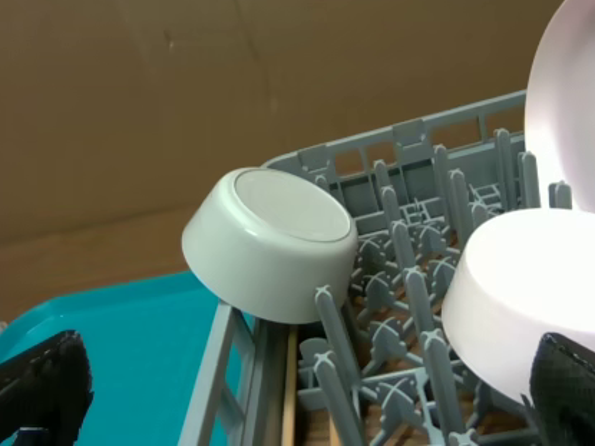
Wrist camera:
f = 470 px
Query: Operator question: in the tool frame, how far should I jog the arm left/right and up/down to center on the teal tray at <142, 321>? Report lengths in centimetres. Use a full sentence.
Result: The in-plane displacement from the gripper axis to the teal tray at <142, 321> amounts to 16.3 cm to the left and 23.6 cm down.
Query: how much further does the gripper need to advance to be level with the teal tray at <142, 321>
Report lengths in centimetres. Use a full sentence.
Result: Depth-wise, along the approach, the teal tray at <142, 321> lies in front of the fingers by 28.2 cm.
